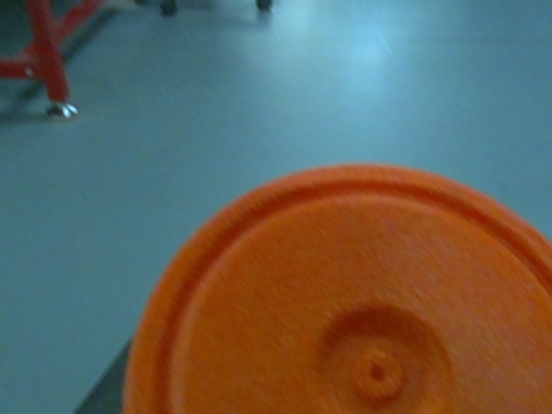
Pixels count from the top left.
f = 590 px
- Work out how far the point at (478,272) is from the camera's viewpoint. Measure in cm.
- approx. 6.6 cm
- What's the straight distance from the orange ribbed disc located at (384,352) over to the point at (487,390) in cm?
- approx. 1.2 cm
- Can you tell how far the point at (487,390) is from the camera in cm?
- approx. 6.5 cm
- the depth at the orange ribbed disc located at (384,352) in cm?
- approx. 6.6 cm
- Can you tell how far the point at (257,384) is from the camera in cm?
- approx. 6.6 cm
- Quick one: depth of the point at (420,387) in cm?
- approx. 6.6 cm
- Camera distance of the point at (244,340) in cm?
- approx. 6.6 cm
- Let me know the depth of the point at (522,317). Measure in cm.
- approx. 6.5 cm
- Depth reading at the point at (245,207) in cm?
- approx. 6.7 cm
